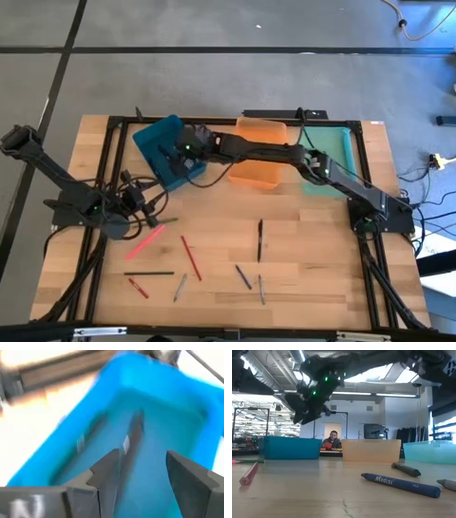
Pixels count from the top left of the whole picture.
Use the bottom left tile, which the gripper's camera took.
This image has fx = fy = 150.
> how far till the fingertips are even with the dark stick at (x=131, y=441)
It's 4.8 inches.
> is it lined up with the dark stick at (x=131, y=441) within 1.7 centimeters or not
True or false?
False
